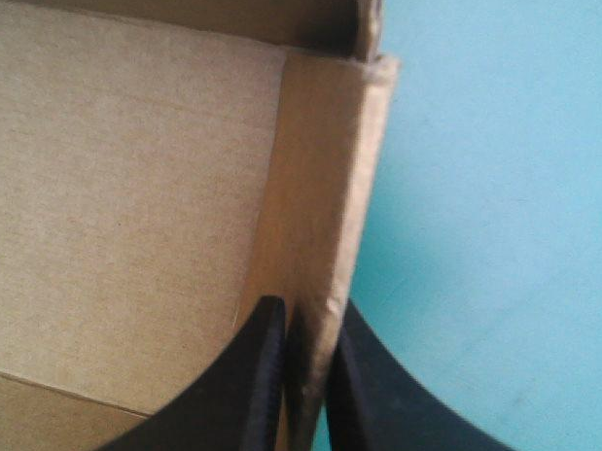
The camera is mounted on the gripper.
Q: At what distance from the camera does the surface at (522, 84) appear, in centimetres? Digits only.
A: 20.5
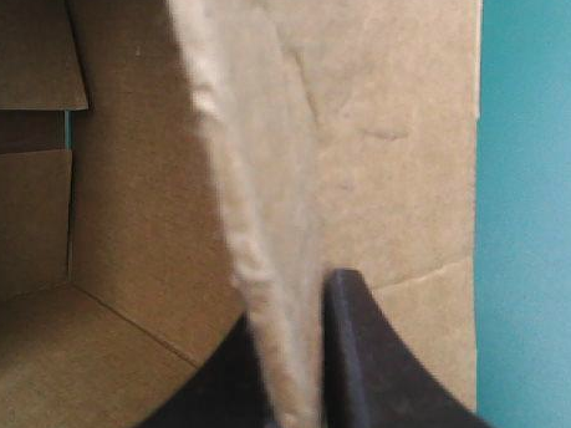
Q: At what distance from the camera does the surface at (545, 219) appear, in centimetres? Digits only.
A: 41.0
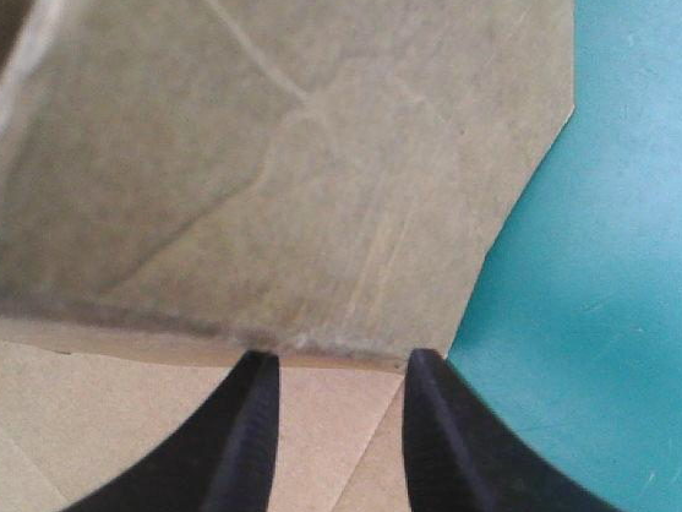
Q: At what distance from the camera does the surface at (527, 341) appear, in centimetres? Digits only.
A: 21.5
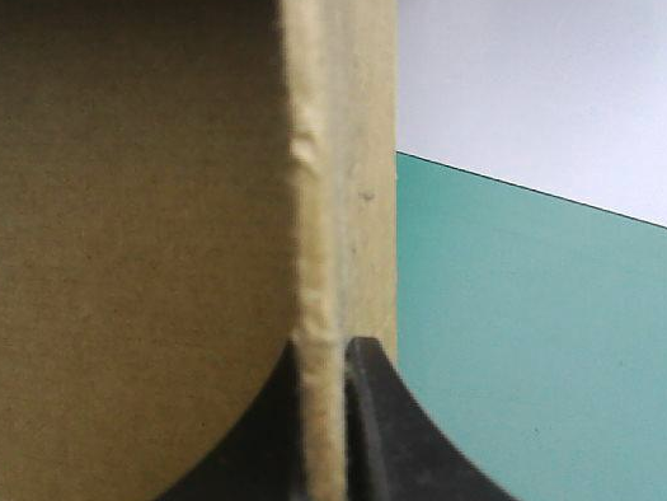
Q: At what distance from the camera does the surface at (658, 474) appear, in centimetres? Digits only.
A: 45.5
